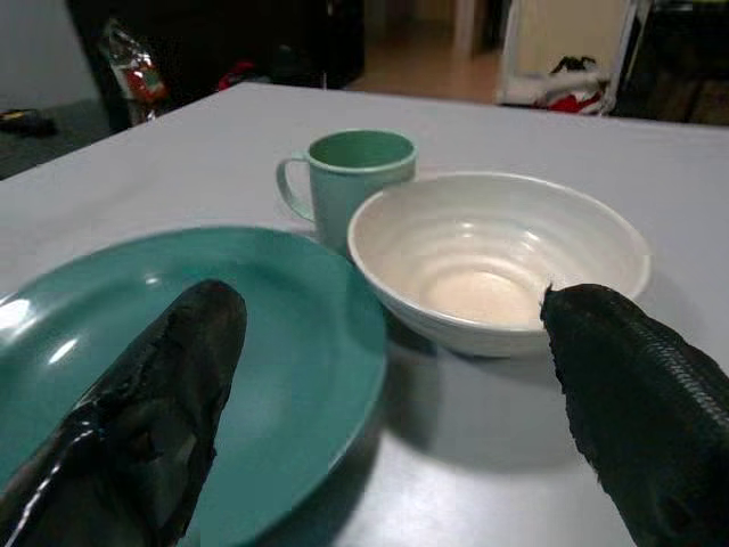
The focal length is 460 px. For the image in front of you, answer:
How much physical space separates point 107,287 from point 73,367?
0.178ft

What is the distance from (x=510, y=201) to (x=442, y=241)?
5.0cm

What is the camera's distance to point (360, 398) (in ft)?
0.653

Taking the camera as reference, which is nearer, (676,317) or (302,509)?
(302,509)

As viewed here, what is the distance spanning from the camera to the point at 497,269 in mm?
293

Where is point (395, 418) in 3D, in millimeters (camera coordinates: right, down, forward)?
(16, 72, 226)

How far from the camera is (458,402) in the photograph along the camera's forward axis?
232mm

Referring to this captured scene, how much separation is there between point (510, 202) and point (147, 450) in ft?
0.898

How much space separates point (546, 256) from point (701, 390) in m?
0.230

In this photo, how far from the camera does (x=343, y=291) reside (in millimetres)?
261

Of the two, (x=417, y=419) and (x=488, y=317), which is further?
(x=488, y=317)

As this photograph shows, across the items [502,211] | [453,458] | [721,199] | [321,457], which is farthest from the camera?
[721,199]

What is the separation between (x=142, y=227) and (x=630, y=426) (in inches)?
15.68

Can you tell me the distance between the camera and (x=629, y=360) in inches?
2.83

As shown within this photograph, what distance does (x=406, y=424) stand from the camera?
22.3 cm

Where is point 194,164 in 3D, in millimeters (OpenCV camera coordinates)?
(-181, -114, 499)

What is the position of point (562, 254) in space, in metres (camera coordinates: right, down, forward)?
(0.119, -0.009, 0.275)

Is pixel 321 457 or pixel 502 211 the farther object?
pixel 502 211

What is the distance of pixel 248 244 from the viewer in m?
0.302

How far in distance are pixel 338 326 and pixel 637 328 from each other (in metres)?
0.182

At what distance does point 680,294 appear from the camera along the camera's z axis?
0.955 ft

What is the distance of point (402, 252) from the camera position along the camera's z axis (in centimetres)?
28.7

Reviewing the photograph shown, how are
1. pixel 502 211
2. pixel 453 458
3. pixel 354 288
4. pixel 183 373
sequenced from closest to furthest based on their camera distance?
1. pixel 183 373
2. pixel 453 458
3. pixel 354 288
4. pixel 502 211
